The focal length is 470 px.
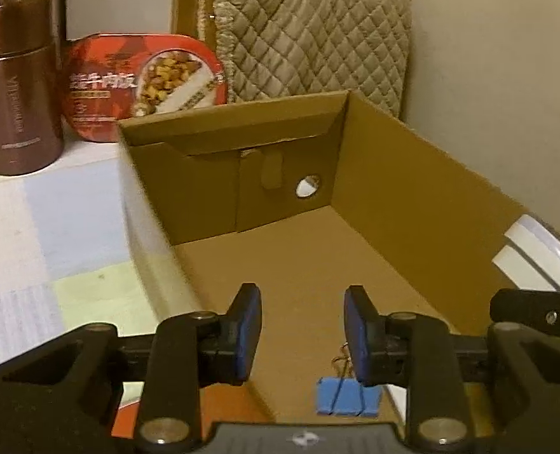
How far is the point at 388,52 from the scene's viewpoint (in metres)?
0.799

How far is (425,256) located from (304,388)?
151 mm

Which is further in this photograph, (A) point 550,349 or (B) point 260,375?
(B) point 260,375

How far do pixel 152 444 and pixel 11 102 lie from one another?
486mm

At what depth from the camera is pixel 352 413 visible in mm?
298

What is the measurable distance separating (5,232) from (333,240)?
31.8 cm

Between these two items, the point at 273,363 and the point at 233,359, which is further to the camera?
the point at 273,363

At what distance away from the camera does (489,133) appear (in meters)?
0.821

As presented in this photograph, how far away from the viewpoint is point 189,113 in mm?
350

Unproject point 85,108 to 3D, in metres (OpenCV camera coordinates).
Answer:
(-0.236, -0.138, 0.527)

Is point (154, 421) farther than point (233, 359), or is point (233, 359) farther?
point (233, 359)

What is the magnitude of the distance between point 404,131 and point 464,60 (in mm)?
562

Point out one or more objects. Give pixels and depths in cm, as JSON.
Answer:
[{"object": "open cardboard box", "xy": [418, 183], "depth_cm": 36.6}, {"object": "blue binder clip", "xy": [346, 396], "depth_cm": 30.4}, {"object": "brown canister", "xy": [12, 81], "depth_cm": 42.4}, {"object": "red food tray", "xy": [145, 88], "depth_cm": 53.0}]

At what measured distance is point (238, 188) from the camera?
0.413m

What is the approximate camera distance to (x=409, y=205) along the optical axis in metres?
0.385

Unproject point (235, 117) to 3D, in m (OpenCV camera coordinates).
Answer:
(-0.036, -0.086, 0.369)

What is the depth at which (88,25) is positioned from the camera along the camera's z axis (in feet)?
3.308

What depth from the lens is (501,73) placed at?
758 millimetres
